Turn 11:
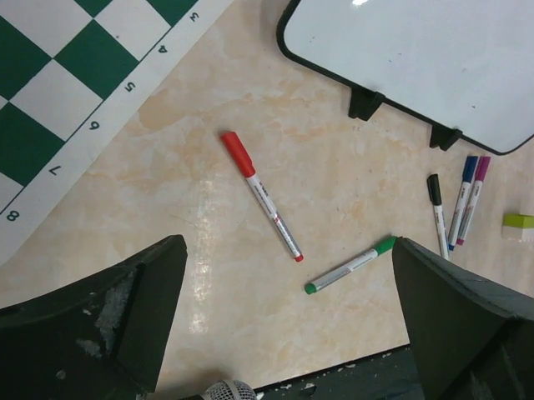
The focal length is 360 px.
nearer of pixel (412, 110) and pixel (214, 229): pixel (214, 229)
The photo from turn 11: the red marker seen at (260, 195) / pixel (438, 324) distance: 225 millimetres
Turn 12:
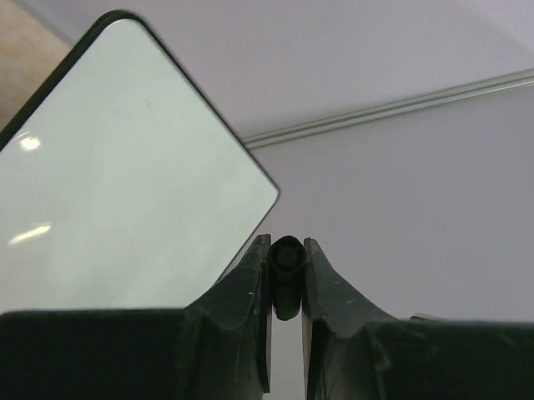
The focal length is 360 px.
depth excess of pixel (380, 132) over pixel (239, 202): 419 millimetres
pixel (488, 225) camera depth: 831 millimetres
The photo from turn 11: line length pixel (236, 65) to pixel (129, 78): 87 millimetres
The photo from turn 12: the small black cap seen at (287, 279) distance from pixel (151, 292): 398 millimetres
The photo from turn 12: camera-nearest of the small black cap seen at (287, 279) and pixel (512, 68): the small black cap seen at (287, 279)
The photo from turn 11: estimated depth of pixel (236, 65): 299 millimetres
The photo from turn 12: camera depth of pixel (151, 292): 471 millimetres
